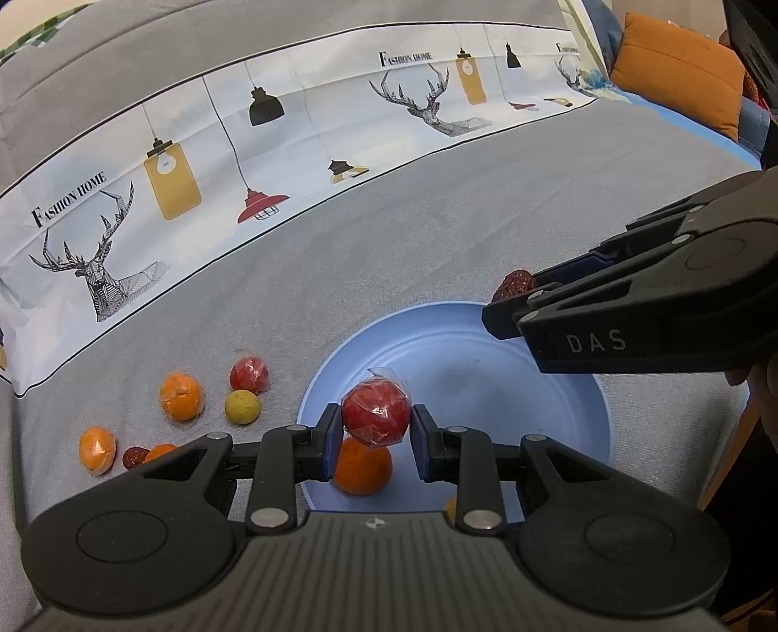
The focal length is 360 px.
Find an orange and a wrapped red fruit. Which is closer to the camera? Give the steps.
Orange: at (362, 469), depth ~ 19.4 cm
Wrapped red fruit: at (376, 413), depth ~ 14.1 cm
Compare the depths: 14.1 < 19.4
Closer: wrapped red fruit
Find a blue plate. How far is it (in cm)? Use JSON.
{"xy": [486, 350], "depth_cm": 26.0}
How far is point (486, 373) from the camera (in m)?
0.249
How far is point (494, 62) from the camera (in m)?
0.632
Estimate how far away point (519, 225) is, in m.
0.368
